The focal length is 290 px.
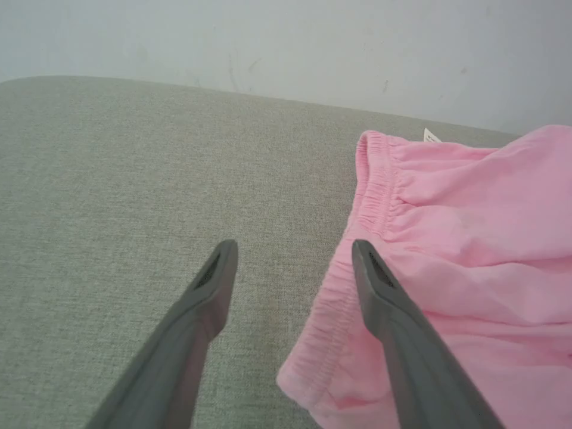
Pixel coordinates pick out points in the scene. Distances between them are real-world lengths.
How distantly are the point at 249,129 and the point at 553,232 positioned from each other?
0.27m

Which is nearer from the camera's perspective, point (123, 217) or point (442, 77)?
point (123, 217)

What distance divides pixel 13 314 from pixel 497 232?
0.29 meters

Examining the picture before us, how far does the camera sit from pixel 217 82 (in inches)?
20.35

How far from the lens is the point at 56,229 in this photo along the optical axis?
0.18 meters

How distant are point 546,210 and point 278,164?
8.53 inches

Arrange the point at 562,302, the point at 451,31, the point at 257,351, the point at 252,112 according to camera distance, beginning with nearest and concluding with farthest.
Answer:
the point at 257,351 → the point at 562,302 → the point at 252,112 → the point at 451,31

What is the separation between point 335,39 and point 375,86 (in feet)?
0.36

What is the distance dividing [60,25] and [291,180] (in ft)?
1.65

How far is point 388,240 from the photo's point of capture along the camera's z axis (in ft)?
0.61

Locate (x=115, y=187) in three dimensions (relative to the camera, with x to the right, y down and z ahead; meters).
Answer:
(-0.117, -0.019, 0.210)

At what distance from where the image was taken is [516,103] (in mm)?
516

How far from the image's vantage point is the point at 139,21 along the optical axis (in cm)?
45.3

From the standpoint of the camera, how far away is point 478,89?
50.1 centimetres

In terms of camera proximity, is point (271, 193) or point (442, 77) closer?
point (271, 193)

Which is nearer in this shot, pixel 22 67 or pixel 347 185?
pixel 347 185

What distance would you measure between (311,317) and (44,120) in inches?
11.77

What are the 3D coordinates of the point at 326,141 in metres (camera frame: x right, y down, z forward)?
(0.040, -0.071, 0.285)

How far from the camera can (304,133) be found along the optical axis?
0.29 metres

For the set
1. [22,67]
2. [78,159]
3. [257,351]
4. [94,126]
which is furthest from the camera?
[22,67]

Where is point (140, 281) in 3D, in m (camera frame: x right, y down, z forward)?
(-0.077, 0.036, 0.162)

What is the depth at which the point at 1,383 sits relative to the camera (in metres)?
0.13

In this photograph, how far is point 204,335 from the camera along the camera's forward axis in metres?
0.08
